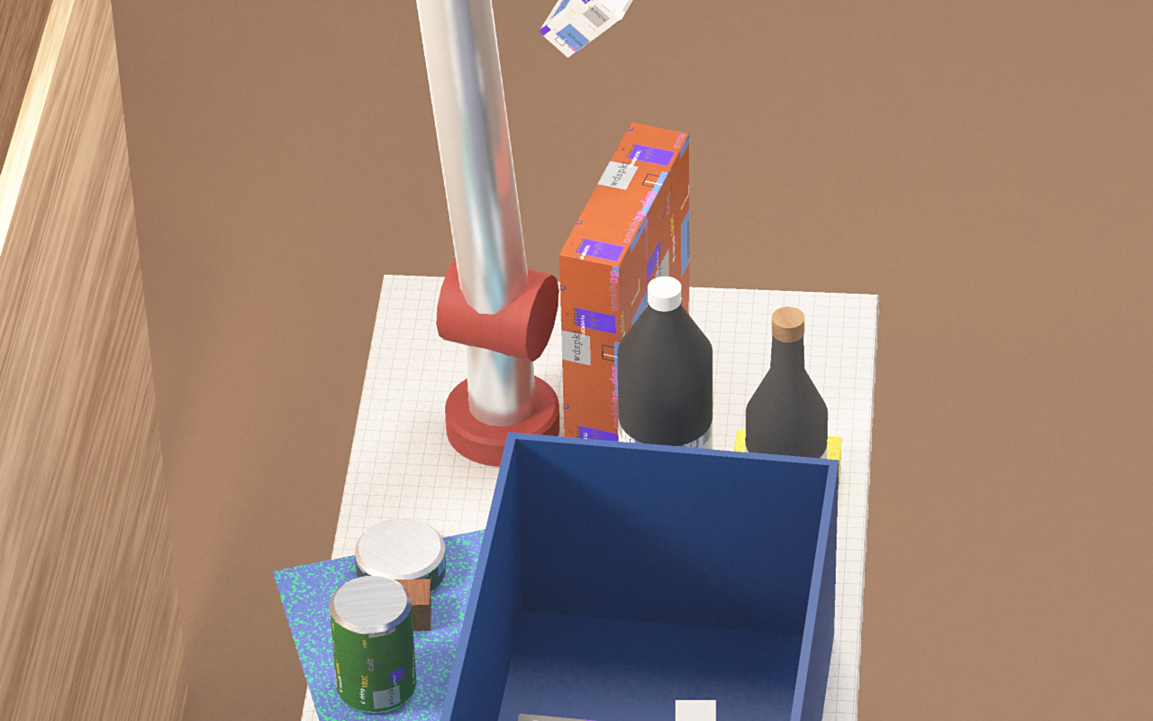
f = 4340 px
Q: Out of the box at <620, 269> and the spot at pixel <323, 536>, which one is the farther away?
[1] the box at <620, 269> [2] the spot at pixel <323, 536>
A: 2
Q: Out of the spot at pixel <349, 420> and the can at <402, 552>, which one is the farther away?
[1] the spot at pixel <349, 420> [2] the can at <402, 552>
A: 1
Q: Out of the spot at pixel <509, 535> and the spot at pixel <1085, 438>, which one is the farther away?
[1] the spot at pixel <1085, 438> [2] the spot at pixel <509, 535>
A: 1
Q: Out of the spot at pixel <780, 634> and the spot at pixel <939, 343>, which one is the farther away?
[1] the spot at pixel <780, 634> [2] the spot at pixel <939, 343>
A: 2
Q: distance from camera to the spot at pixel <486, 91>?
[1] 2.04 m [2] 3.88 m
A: 2
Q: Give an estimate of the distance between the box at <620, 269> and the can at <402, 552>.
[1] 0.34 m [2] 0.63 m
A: 1
